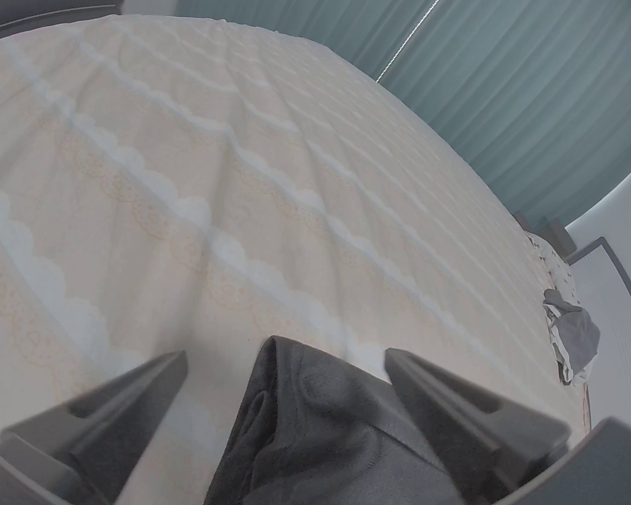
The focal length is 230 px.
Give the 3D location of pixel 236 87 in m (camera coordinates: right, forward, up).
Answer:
(-0.086, 0.221, 0.189)

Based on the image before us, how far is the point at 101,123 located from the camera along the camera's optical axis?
0.348 feet

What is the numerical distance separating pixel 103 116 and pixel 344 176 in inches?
8.46

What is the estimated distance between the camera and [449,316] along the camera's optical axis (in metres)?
0.21

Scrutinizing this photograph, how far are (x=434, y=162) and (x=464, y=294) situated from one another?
386mm

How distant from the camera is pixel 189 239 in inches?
4.29

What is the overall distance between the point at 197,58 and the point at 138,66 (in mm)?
95

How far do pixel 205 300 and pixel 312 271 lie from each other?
6.8 cm

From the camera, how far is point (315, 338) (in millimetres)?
124

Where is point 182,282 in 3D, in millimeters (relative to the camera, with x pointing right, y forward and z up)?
(-61, 97, -15)

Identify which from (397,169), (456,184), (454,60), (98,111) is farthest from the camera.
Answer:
(454,60)

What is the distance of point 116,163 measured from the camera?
0.10m

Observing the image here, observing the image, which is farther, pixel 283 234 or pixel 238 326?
pixel 283 234

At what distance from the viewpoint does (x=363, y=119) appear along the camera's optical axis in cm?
39.0

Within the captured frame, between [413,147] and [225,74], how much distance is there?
421 millimetres

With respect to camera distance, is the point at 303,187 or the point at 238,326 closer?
the point at 238,326

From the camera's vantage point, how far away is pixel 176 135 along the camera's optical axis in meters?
0.14

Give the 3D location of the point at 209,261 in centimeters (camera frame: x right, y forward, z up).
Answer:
(-5.3, 11.1, -0.5)

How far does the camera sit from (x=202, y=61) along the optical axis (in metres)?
0.23

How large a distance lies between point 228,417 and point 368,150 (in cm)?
32.6

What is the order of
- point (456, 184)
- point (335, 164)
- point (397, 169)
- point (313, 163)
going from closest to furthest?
point (313, 163) → point (335, 164) → point (397, 169) → point (456, 184)

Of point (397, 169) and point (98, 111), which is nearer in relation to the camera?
point (98, 111)

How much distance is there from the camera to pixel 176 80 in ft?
0.58
